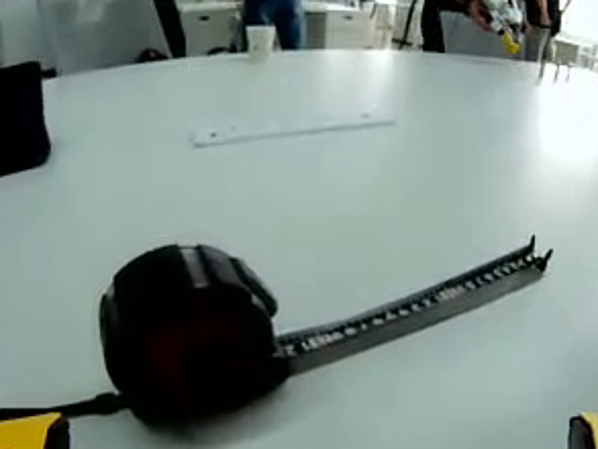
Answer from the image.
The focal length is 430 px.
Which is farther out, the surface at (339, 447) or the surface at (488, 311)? surface at (488, 311)
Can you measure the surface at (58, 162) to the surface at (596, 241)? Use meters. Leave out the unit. 0.641
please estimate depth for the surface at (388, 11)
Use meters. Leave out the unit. 5.527
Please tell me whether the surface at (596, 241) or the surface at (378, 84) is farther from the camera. surface at (378, 84)
